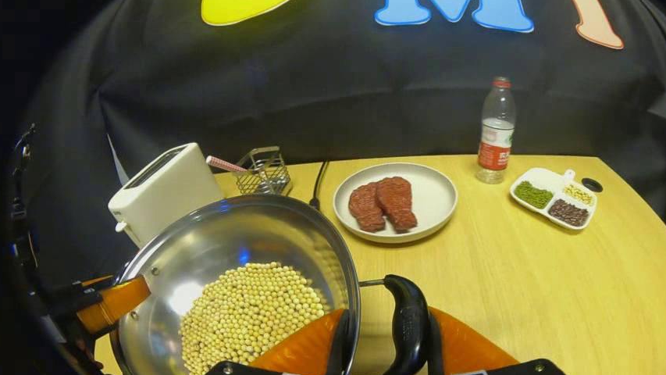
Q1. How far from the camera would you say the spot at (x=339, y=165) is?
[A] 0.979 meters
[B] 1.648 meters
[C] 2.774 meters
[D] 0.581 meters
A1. D

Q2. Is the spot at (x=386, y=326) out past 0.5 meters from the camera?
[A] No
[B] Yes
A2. A

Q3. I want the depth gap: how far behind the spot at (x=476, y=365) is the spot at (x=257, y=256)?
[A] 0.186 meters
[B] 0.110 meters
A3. A

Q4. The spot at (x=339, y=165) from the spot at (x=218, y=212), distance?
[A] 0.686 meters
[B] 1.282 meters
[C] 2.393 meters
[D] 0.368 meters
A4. D

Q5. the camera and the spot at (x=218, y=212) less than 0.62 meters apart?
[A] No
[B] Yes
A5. B

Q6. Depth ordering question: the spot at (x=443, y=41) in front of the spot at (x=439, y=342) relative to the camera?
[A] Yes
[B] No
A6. B

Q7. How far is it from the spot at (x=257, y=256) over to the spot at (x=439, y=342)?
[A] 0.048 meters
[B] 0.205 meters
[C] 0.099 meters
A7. B

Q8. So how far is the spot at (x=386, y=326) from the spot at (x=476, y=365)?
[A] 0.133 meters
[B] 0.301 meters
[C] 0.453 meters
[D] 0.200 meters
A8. D

